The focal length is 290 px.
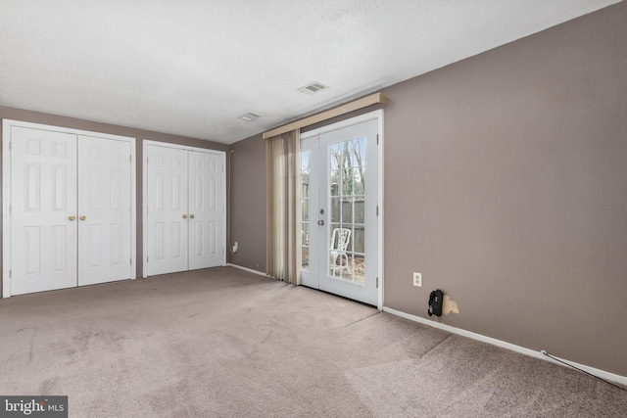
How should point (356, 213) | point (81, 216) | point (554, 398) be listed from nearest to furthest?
point (554, 398) < point (356, 213) < point (81, 216)

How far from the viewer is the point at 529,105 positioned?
6.99ft

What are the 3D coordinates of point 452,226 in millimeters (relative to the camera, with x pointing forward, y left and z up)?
(2547, -1224, -156)

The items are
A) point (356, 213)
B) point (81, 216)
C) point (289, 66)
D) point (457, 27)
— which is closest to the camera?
point (457, 27)

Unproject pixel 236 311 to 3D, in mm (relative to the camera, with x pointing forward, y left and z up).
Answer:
(3070, 819, -1095)

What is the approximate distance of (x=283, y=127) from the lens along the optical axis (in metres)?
4.16

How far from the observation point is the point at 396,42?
2232 mm

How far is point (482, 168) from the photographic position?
2.36 meters

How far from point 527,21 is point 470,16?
1.37 ft

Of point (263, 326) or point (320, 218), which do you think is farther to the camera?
point (320, 218)

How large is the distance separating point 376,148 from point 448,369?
210 centimetres

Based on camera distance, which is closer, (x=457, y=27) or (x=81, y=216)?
(x=457, y=27)

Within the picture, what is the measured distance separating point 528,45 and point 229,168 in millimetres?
4742

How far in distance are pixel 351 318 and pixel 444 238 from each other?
1.18m

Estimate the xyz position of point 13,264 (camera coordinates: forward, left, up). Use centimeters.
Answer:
(363, 378, -70)

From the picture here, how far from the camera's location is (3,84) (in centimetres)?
292

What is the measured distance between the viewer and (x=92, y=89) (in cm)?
307

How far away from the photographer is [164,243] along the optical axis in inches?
189

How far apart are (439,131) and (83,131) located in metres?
4.65

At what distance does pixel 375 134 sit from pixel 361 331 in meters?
1.99

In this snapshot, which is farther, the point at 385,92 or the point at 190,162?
the point at 190,162

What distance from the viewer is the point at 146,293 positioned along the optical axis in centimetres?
376

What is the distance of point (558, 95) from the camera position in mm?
2010
